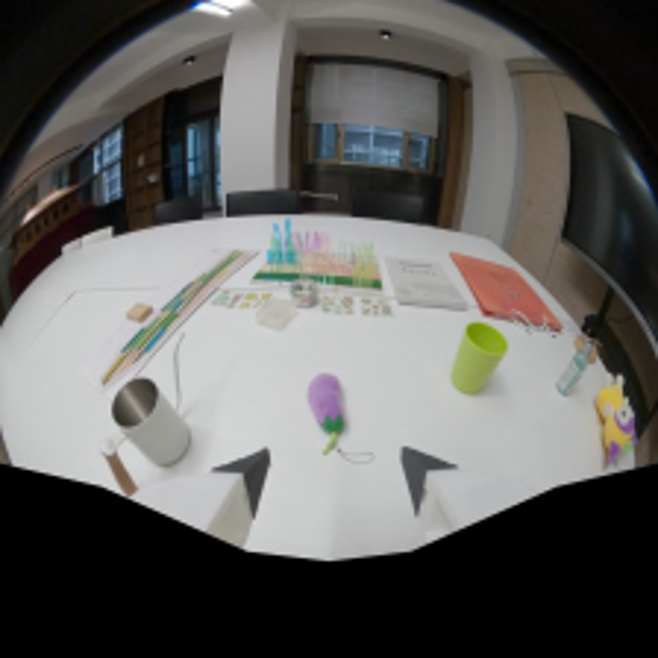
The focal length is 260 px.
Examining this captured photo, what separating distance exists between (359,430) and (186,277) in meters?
0.580

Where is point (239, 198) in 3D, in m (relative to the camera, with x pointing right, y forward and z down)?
(-0.560, 1.381, -0.829)

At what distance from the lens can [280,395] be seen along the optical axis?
33.6 centimetres

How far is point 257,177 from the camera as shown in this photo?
2.223m

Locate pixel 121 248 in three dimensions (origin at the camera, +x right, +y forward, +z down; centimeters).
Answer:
(-103.6, 90.9, -41.4)

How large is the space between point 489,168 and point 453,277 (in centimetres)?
252.9

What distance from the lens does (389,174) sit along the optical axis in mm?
3845

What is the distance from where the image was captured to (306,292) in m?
0.493

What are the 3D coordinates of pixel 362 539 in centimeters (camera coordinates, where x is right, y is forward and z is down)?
(3.3, 18.9, 20.6)

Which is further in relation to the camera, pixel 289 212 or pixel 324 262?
pixel 289 212

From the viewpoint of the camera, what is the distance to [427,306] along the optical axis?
52.3 centimetres

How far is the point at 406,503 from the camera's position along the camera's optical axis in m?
0.219

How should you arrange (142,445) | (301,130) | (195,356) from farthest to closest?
(301,130)
(195,356)
(142,445)

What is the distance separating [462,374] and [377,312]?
0.712ft

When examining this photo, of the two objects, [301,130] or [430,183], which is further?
[430,183]

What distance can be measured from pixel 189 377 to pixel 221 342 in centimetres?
8.9

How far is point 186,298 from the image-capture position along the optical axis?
1.692ft

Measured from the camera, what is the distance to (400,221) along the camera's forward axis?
1.513 metres

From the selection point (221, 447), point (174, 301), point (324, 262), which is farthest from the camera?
point (324, 262)

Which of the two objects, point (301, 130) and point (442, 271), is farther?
point (301, 130)

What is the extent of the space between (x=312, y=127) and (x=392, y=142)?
1406 mm

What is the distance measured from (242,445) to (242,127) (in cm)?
283.5

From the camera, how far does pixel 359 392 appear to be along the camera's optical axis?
0.344 metres
